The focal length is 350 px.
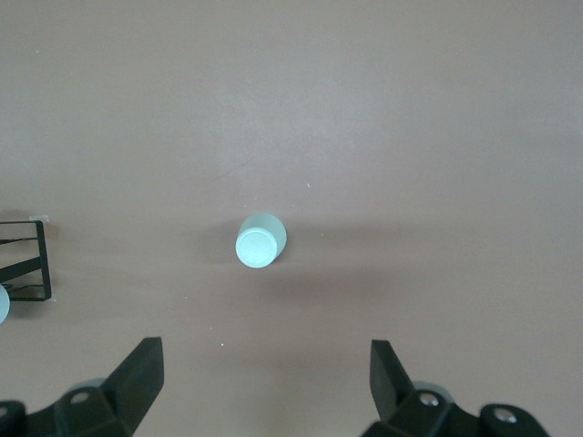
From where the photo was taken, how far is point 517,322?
569 mm

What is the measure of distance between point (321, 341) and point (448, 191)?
31.4cm

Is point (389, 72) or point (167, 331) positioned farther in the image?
point (167, 331)

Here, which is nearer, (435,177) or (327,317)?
(435,177)

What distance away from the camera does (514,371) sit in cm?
58.2

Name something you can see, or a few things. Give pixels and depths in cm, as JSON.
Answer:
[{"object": "pale mint green cup", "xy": [260, 240], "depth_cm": 47.1}]

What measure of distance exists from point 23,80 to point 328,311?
1.937 feet

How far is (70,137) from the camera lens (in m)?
0.540

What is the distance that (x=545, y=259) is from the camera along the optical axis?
0.553 metres

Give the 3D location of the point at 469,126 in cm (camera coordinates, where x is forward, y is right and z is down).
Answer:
(52.5, 26.3, -14.1)

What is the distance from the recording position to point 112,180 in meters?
0.549

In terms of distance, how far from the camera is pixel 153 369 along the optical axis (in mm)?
141

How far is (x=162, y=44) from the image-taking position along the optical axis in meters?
0.517

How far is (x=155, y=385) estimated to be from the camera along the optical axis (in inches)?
5.55

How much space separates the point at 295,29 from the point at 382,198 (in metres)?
0.280

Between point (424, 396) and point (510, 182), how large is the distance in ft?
1.745

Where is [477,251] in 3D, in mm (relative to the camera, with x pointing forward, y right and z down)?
(553, 290, 50)
